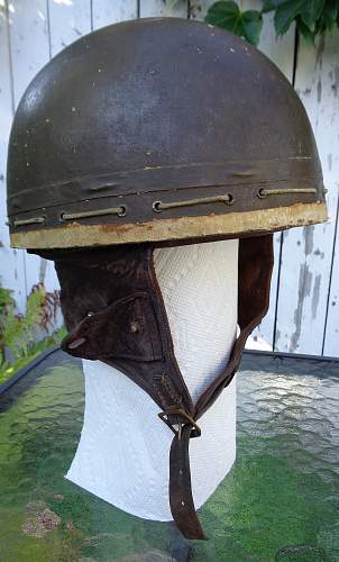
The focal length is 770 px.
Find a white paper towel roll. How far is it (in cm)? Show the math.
Pixel: (134, 414)
Edges: (122, 508), (223, 241)
Apparent span = sqrt((223 - 122)^2 + (508 - 241)^2) = 285 px
Real span ≈ 26.8 cm
Depth = focal length * real span / apparent span = 770 * 26.8 / 285 = 72.4 cm
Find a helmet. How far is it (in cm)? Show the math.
Pixel: (152, 189)
Edges: (165, 18), (179, 526)
Apparent span = sqrt((179 - 165)^2 + (526 - 18)^2) = 508 px
Real span ≈ 39.2 cm
Depth = focal length * real span / apparent span = 770 * 39.2 / 508 = 59.4 cm
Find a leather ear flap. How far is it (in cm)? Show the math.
Pixel: (118, 332)
Edges: (61, 344), (156, 324)
Apparent span = sqrt((156 - 61)^2 + (344 - 324)^2) = 97 px
Real span ≈ 8.2 cm
Depth = focal length * real span / apparent span = 770 * 8.2 / 97 = 65.1 cm
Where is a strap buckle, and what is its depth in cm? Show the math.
Pixel: (179, 420)
Edges: (161, 411), (200, 433)
Apparent span = sqrt((200 - 161)^2 + (433 - 411)^2) = 45 px
Real span ≈ 3.8 cm
Depth = focal length * real span / apparent span = 770 * 3.8 / 45 = 65.0 cm
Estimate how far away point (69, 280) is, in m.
0.675
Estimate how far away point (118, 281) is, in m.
0.634
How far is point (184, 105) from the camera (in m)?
0.574
